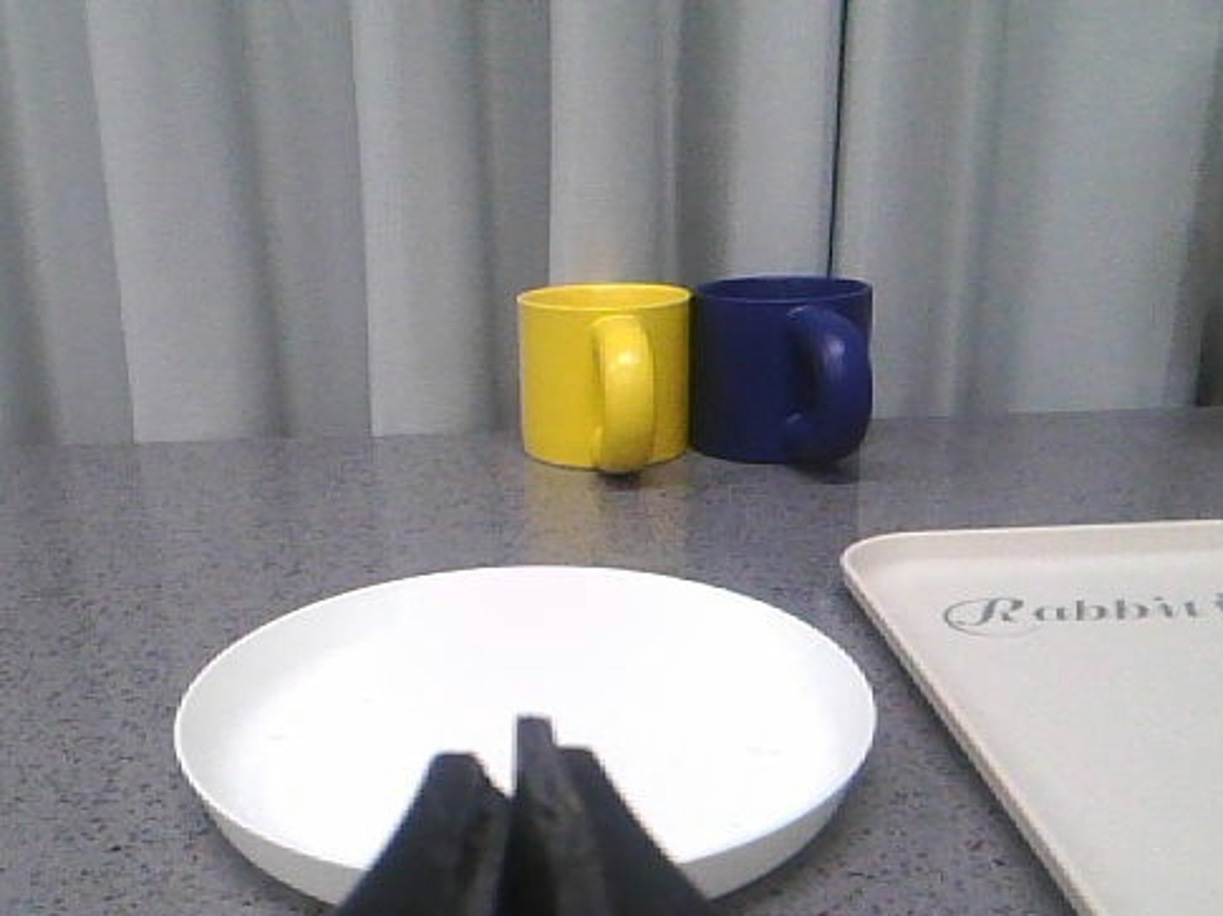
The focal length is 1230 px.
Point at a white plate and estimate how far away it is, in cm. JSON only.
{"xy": [530, 695], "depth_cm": 38.0}
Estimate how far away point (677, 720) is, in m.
0.36
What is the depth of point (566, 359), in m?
0.61
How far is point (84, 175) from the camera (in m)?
0.69
